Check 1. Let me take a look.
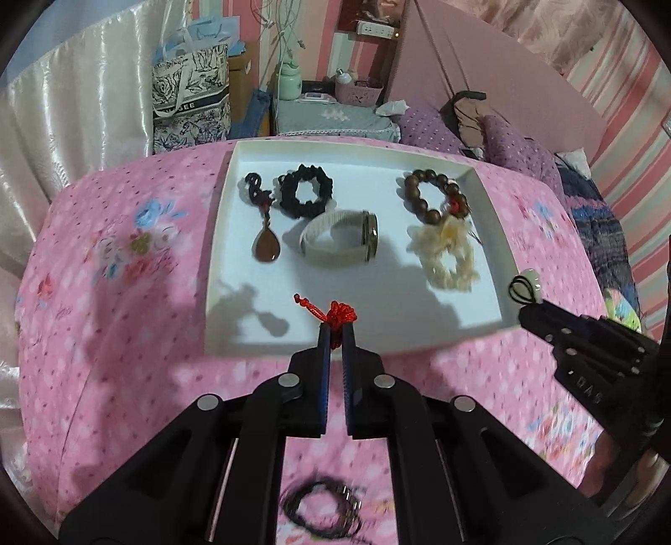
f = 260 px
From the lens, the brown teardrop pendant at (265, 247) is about 23.9 cm away.
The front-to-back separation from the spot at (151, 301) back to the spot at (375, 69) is 68.9 cm.
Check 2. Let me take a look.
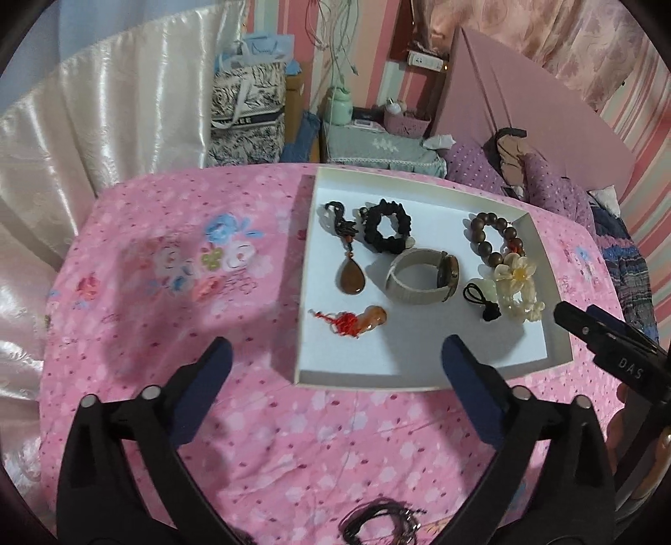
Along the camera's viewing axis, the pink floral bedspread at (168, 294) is 21.2 cm out.
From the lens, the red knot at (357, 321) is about 23.2 cm away.
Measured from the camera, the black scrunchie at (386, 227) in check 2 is 29.9 cm away.
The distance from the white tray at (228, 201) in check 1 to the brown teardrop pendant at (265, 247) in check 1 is 7.0 cm.
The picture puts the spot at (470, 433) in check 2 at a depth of 19.2 cm.
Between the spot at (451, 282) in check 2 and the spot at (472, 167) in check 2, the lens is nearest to the spot at (451, 282) in check 2.
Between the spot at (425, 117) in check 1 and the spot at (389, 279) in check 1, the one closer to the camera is the spot at (389, 279) in check 1.
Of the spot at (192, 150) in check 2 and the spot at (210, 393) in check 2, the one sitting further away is the spot at (192, 150) in check 2.
